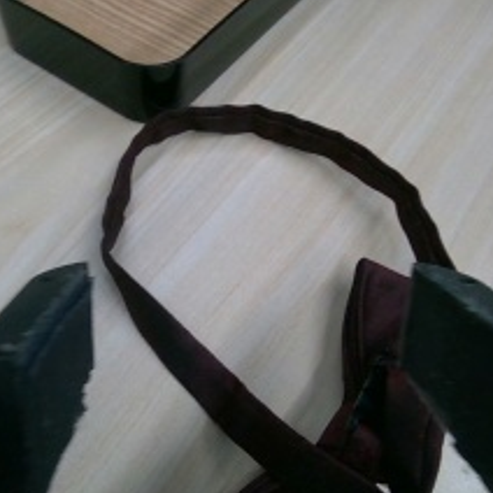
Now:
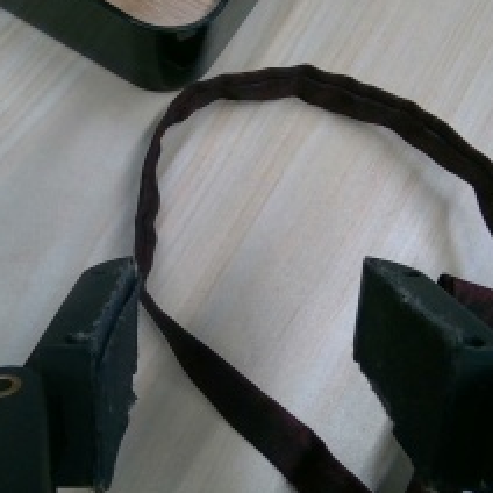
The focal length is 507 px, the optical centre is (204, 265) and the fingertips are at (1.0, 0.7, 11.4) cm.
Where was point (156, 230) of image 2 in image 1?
[125, 217]
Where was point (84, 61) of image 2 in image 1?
[89, 100]
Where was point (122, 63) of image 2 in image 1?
[116, 100]
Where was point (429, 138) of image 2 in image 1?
[355, 161]
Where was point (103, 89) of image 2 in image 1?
[100, 119]
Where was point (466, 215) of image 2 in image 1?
[390, 226]
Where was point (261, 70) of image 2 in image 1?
[220, 107]
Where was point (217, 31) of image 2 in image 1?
[188, 75]
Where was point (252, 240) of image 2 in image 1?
[204, 232]
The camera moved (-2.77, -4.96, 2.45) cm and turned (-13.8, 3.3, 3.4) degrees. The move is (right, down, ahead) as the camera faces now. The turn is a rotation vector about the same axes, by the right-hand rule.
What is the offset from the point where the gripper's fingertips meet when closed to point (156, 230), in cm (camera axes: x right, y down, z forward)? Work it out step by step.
In image 1: (125, 217)
Lens distortion: small
Corrected for the turn = (125, 217) rotated by (13.8, -3.3, -3.4) degrees = (83, 93)
Shift in y = 93 - 230 = -137 px
Pixels from centre = 93 - 265 = -172 px
Depth = (focal length × move down - pixels from centre × move ahead) / shift = (507 × (-4.96) - (-172) × 2.45) / (-137) = (-2514.72 - (-421.4)) / (-137) = -2093.32 / (-137) = 15.3 cm
Right of the camera = (x - centre x) × depth / focal length = (156 - 204) × 15.3 / 507 = -1.4 cm
Down from the camera = (y - centre y) × depth / focal length = (230 - 265) × 15.3 / 507 = -1.1 cm
Offset = (right, down, depth) - fingertips = (-1.4, -1.1, 15.3) - (1.0, 0.7, 11.4) = (-2.4, -1.8, 3.9) cm
Would closing now pinch that exact spot? no
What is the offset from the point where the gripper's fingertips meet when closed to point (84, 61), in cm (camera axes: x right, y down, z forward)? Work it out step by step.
In image 1: (89, 100)
Lens distortion: small
Corrected for the turn = (89, 100) rotated by (13.8, -3.3, -3.4) degrees = (27, -44)
Shift in y = -44 - 61 = -105 px
Pixels from centre = -44 - 265 = -309 px
Depth = (focal length × move down - pixels from centre × move ahead) / shift = (507 × (-4.96) - (-309) × 2.45) / (-105) = (-2514.72 - (-757.05)) / (-105) = -1757.67 / (-105) = 16.7 cm
Right of the camera = (x - centre x) × depth / focal length = (84 - 204) × 16.7 / 507 = -4.0 cm
Down from the camera = (y - centre y) × depth / focal length = (61 - 265) × 16.7 / 507 = -6.7 cm
Offset = (right, down, depth) - fingertips = (-4.0, -6.7, 16.7) - (1.0, 0.7, 11.4) = (-5.0, -7.4, 5.3) cm
Would closing now pinch that exact spot? no
